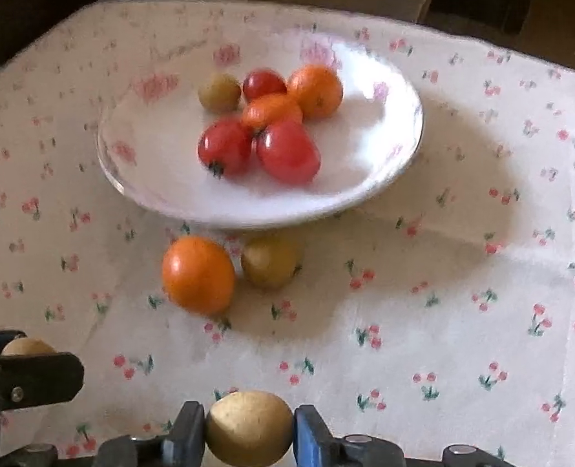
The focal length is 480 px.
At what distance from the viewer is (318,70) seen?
28.4 centimetres

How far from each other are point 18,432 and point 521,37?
1.121 meters

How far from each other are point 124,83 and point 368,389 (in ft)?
0.951

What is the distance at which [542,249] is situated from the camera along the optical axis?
0.783ft

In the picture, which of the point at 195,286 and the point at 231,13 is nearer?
the point at 195,286

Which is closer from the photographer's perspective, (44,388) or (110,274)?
(44,388)

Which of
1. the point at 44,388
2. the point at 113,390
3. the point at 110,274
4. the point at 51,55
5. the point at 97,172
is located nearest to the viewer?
the point at 44,388

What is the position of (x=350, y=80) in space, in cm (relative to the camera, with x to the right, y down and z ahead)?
(4.3, -10.3, 30.9)

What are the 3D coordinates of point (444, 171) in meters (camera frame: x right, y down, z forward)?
(0.093, -0.039, 0.276)

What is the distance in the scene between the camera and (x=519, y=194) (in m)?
0.264

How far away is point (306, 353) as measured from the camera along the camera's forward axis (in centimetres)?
20.8

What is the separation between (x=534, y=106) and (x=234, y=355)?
11.00 inches

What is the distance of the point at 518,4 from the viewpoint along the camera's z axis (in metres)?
0.857

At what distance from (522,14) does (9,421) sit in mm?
1094

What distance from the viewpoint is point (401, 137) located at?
0.257 meters

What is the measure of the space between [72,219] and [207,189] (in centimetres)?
8.2

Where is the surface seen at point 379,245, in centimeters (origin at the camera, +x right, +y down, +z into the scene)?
(4.7, 0.6, 24.2)

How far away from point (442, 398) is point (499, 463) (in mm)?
118

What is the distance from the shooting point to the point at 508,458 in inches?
6.80

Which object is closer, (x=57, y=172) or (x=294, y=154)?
(x=294, y=154)

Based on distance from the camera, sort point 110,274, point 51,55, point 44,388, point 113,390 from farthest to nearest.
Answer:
point 51,55, point 110,274, point 113,390, point 44,388

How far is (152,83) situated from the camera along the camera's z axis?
30.1cm

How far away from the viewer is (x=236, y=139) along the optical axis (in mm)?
255
